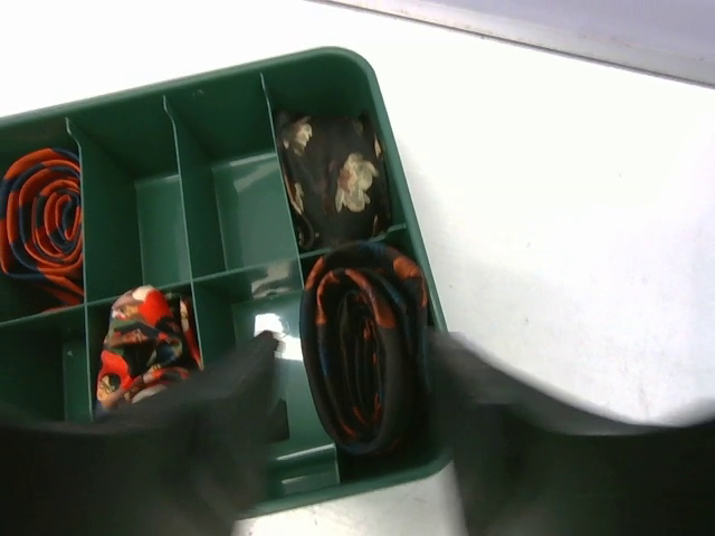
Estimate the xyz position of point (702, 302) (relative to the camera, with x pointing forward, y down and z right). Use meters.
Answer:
(0.282, 0.023, 0.225)

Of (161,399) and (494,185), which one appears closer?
(161,399)

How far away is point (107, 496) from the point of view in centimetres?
5.2

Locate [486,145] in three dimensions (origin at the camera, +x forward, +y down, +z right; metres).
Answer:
(0.323, -0.089, 0.097)

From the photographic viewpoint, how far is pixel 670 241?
0.967 ft

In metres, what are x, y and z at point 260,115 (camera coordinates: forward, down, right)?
(0.286, -0.098, -0.061)

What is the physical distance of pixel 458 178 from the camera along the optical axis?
0.317 m

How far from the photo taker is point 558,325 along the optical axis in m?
0.284

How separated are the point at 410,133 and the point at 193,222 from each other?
0.560ft

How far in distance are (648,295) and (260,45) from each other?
34.5cm

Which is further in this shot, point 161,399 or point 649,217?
point 649,217

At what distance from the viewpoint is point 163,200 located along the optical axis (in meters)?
0.319

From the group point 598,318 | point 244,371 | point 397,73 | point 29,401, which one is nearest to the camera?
point 244,371

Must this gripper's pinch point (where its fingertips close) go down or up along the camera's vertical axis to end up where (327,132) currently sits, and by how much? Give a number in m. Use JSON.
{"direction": "up", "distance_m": 0.097}

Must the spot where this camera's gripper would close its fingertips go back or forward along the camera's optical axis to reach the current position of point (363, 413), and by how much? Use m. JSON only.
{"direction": "forward", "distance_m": 0.051}

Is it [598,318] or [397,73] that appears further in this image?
[397,73]

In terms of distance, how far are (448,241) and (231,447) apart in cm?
23.6

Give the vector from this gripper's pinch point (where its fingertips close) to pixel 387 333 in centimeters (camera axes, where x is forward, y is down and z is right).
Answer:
(4.5, 1.1, 1.7)

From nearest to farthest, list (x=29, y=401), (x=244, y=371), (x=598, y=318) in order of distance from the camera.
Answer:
(x=244, y=371) → (x=29, y=401) → (x=598, y=318)

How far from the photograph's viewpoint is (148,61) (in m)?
0.362

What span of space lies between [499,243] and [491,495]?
0.240 metres

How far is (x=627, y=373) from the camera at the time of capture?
27.3cm

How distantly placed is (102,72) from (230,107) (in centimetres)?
17.0

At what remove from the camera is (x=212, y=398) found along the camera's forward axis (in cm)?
8.5

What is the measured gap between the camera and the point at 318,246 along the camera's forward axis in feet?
0.829

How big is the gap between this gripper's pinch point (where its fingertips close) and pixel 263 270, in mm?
107

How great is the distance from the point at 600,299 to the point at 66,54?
18.17 inches
